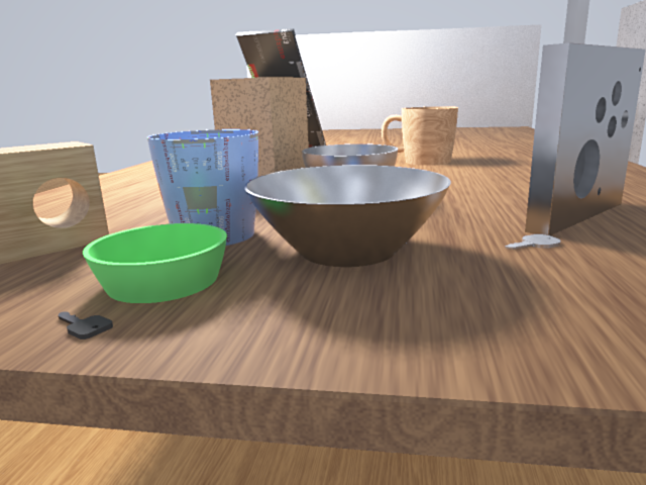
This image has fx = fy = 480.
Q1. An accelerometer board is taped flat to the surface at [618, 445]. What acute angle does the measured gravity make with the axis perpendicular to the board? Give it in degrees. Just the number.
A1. 90

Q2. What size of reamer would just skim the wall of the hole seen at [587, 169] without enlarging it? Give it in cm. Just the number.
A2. 5

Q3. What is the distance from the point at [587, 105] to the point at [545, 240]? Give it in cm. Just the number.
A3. 12

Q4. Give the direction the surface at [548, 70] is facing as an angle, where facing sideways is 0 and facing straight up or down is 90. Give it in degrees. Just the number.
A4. 0

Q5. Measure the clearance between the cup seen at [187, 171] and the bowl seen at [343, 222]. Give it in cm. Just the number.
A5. 1

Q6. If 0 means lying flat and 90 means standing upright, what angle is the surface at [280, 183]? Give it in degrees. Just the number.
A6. 63

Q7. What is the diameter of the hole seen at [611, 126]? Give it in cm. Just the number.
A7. 2

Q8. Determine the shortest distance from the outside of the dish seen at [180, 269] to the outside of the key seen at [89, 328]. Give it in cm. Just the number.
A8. 2

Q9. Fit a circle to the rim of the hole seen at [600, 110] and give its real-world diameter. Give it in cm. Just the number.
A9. 2

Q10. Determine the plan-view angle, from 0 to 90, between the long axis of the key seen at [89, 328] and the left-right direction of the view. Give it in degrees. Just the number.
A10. 35

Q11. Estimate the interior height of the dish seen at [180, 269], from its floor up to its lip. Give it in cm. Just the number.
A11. 3

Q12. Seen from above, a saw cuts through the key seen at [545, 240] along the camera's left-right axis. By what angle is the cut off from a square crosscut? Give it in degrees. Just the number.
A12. 69

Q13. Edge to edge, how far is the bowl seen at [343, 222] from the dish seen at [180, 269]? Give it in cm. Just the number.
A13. 3

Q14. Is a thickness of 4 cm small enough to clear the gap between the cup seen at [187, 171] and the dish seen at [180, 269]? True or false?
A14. false

